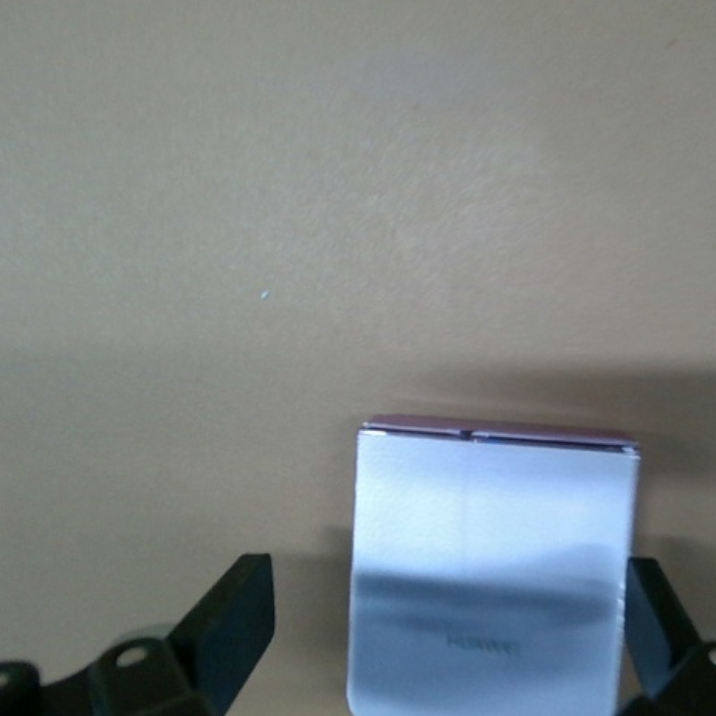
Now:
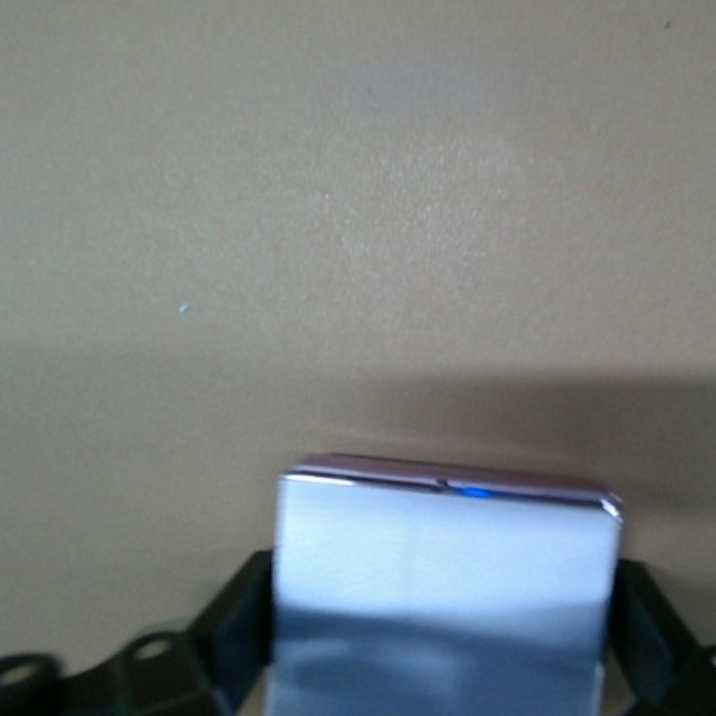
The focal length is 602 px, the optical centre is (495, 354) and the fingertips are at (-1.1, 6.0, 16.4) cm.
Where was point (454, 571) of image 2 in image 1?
[500, 521]
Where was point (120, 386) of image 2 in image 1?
[212, 362]
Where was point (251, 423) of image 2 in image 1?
[323, 391]
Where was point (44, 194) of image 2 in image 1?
[147, 201]
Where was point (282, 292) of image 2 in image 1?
[347, 279]
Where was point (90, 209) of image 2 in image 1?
[185, 213]
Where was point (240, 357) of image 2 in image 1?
[313, 334]
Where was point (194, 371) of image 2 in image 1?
[274, 347]
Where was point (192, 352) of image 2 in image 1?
[272, 332]
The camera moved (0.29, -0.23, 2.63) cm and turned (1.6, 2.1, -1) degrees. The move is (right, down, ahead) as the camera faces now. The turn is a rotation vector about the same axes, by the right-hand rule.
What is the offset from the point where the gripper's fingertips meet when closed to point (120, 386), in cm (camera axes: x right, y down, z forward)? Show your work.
In image 1: (212, 362)
Lens distortion: small
Without the rotation = (212, 362) rotated by (-1.6, -2.1, 1) degrees = (184, 374)
Shift in x = 184 - 120 = 64 px
Pixels from centre = 184 - 495 = -311 px
Depth = (focal length * move right - pixels from centre * move ahead) / shift = (602 * 0.29 - (-311) * 2.63) / 64 = (174.58 - (-817.93)) / 64 = 992.51 / 64 = 15.5 cm
Right of the camera = (x - centre x) * depth / focal length = (120 - 495) * 15.5 / 602 = -9.7 cm
Down from the camera = (y - centre y) * depth / focal length = (386 - 354) * 15.5 / 602 = 0.8 cm
From the fingertips = (right, down, depth) - fingertips = (-9.7, 0.8, 15.5) - (-1.1, 6.0, 16.4) = (-8.6, -5.2, -0.9) cm
Between the fingers? no
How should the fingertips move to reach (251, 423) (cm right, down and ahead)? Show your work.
In image 1: (323, 391)
Lens distortion: small
Without the rotation = (323, 391) rotated by (-1.6, -2.1, 1) degrees = (298, 405)
Shift in x = 298 - 251 = 47 px
Pixels from centre = 298 - 495 = -197 px
Depth = (focal length * move right - pixels from centre * move ahead) / shift = (602 * 0.29 - (-197) * 2.63) / 47 = (174.58 - (-518.11)) / 47 = 692.69 / 47 = 14.7 cm
Right of the camera = (x - centre x) * depth / focal length = (251 - 495) * 14.7 / 602 = -6.0 cm
Down from the camera = (y - centre y) * depth / focal length = (423 - 354) * 14.7 / 602 = 1.7 cm
From the fingertips = (right, down, depth) - fingertips = (-6.0, 1.7, 14.7) - (-1.1, 6.0, 16.4) = (-4.9, -4.3, -1.7) cm
Between the fingers? no
